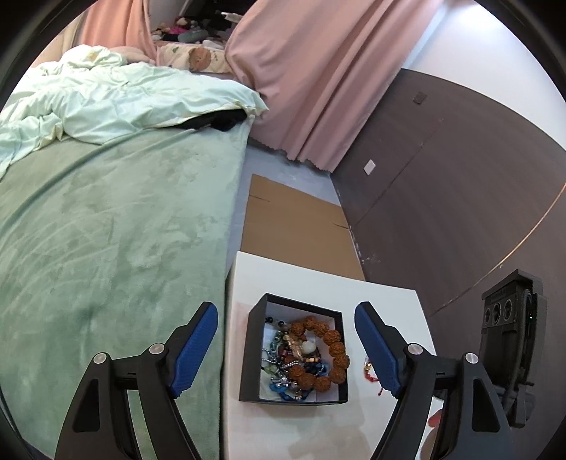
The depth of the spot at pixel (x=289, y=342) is 23.1 cm.
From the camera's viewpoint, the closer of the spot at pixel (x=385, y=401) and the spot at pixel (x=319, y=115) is the spot at pixel (x=385, y=401).
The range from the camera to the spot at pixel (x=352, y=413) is 22.6 cm.
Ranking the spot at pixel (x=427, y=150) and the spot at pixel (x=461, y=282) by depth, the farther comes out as the spot at pixel (x=427, y=150).
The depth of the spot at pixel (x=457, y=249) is 66.0 cm.
